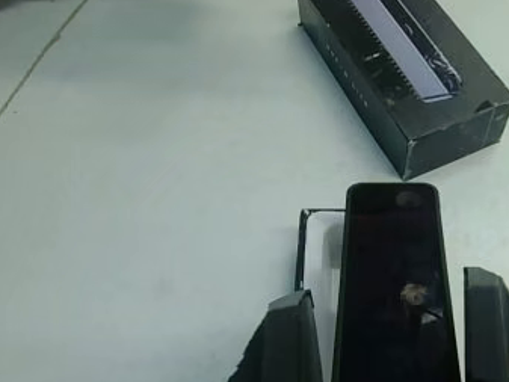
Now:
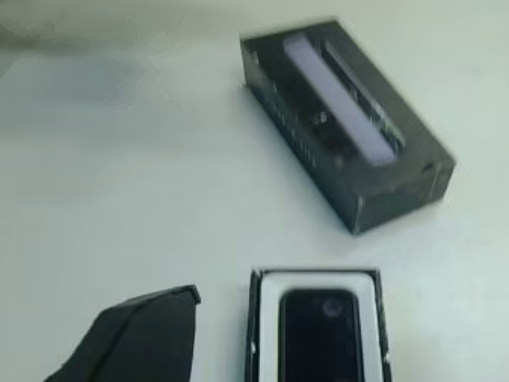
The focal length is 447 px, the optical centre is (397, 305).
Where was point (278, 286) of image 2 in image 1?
[324, 224]
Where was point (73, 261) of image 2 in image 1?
[139, 199]
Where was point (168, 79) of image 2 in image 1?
[226, 20]
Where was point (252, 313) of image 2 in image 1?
[300, 254]
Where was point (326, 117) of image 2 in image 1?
[380, 54]
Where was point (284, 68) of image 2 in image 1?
[338, 5]
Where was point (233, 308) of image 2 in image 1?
[283, 248]
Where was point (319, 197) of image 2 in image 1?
[370, 139]
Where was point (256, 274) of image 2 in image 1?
[304, 214]
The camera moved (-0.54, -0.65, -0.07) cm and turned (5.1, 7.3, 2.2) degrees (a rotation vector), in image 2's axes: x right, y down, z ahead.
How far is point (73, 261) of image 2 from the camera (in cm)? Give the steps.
Same point in image 1: (139, 199)
Lens distortion: small
With the camera's turn undone = (139, 199) rotated by (-5.1, -7.3, -2.2) degrees = (58, 245)
Parallax in y = 245 - 261 = -16 px
Pixels from centre = 245 - 305 = -60 px
Depth = (focal length × move down - pixels from centre × move ahead) / parallax = (447 × (-0.65) - (-60) × (-0.07)) / (-16) = (-290.55 - 4.2) / (-16) = -294.75 / (-16) = 18.4 cm
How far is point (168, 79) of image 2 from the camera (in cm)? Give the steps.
Same point in image 1: (226, 20)
Lens distortion: small
With the camera's turn undone = (226, 20) rotated by (-5.1, -7.3, -2.2) degrees = (158, 66)
Parallax in y = 66 - 79 = -13 px
Pixels from centre = 66 - 305 = -239 px
Depth = (focal length × move down - pixels from centre × move ahead) / parallax = (447 × (-0.65) - (-239) × (-0.07)) / (-13) = (-290.55 - 16.73) / (-13) = -307.28 / (-13) = 23.6 cm
